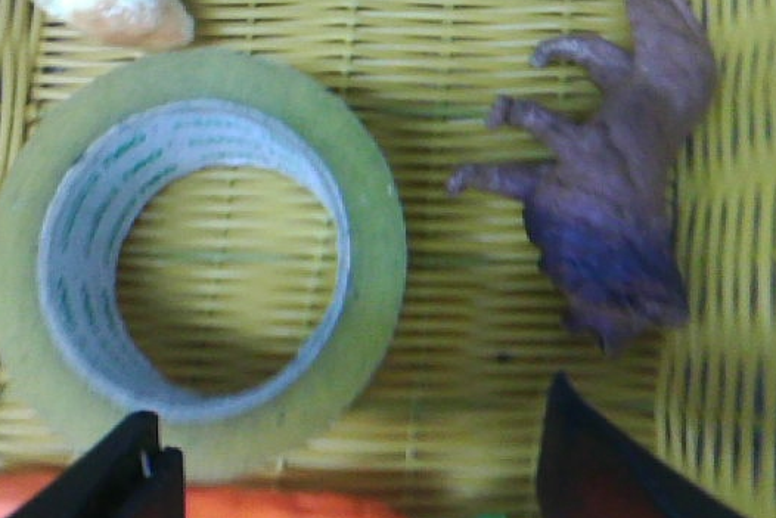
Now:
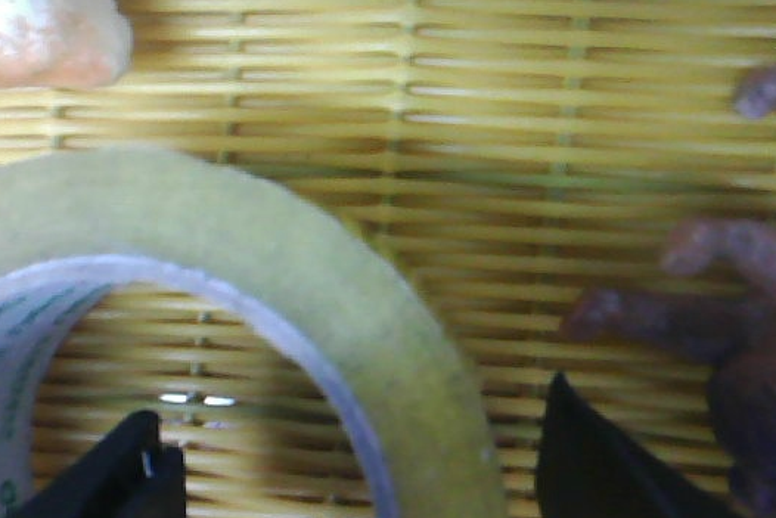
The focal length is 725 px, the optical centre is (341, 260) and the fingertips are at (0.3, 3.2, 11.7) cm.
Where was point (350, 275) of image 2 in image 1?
[322, 105]
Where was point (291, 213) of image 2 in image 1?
[292, 76]
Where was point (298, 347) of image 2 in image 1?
[296, 146]
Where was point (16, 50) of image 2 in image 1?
[137, 20]
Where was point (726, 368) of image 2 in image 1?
[531, 197]
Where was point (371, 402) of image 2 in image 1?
[334, 166]
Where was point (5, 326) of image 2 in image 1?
[124, 167]
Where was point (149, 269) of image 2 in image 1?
[218, 108]
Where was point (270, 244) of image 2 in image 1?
[282, 90]
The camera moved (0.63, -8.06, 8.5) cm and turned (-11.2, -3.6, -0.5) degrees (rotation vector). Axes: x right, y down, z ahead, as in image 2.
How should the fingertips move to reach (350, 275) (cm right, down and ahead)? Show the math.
Same point in image 1: (322, 105)
Lens distortion: small
Corrected for the turn = (322, 105) rotated by (11.2, 3.6, 0.5) degrees = (370, -52)
Disparity in y = -52 - 275 = -327 px
Pixels from centre = -52 - 260 = -312 px
Depth = (focal length × move down - pixels from centre × move ahead) / disparity = (725 × (-8.06) - (-312) × 8.5) / (-327) = (-5843.5 - (-2652)) / (-327) = -3191.5 / (-327) = 9.8 cm
Right of the camera = (x - centre x) × depth / focal length = (350 - 341) × 9.8 / 725 = 0.1 cm
Down from the camera = (y - centre y) × depth / focal length = (275 - 260) × 9.8 / 725 = 0.2 cm
From the fingertips = (right, down, depth) - fingertips = (0.1, 0.2, 9.8) - (0.3, 3.2, 11.7) = (-0.2, -3.0, -1.9) cm
If I closed now, would that point be between the fingertips? no
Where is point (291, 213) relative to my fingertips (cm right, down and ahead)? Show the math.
Same point in image 1: (292, 76)
Lens distortion: small
Corrected for the turn = (292, 76) rotated by (11.2, 3.6, 0.5) degrees = (338, -85)
Disparity in y = -85 - 213 = -298 px
Pixels from centre = -85 - 260 = -345 px
Depth = (focal length × move down - pixels from centre × move ahead) / disparity = (725 × (-8.06) - (-345) × 8.5) / (-298) = (-5843.5 - (-2932.5)) / (-298) = -2911 / (-298) = 9.8 cm
Right of the camera = (x - centre x) × depth / focal length = (291 - 341) × 9.8 / 725 = -0.7 cm
Down from the camera = (y - centre y) × depth / focal length = (213 - 260) × 9.8 / 725 = -0.6 cm
From the fingertips = (right, down, depth) - fingertips = (-0.7, -0.6, 9.8) - (0.3, 3.2, 11.7) = (-1.0, -3.8, -1.9) cm
If I closed now, would that point be between the fingertips? no
